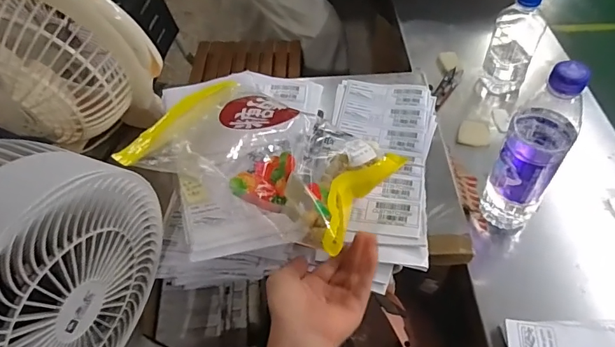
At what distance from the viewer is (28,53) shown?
0.47 m

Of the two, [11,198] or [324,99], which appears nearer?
[11,198]

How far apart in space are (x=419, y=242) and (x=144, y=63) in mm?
387

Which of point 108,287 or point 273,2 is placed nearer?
point 108,287

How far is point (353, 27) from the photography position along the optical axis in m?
1.82

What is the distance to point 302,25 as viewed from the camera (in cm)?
110.2

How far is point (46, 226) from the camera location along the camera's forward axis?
304mm

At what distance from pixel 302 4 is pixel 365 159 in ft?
2.35

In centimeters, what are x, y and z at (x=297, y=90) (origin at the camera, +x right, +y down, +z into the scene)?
(-1.4, -11.6, 62.8)

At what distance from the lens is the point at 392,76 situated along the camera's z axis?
71.8 cm

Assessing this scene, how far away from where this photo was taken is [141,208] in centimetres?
41.1

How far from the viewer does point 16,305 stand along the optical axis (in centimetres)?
30.2

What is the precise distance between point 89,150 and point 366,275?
0.45m

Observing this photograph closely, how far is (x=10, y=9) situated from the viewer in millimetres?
460

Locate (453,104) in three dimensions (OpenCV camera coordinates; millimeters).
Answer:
(229, -108, 702)

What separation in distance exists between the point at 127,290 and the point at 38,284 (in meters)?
0.12

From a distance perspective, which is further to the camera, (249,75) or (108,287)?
(249,75)

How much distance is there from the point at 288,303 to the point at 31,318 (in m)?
0.19

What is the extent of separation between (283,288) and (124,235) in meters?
0.15

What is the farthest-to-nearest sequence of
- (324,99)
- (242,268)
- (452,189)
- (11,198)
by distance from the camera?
(324,99) > (452,189) > (242,268) > (11,198)

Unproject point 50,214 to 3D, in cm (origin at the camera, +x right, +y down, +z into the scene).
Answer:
(-17.5, 2.8, 30.5)

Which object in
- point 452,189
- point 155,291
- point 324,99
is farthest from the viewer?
point 155,291

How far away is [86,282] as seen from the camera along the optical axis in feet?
1.19
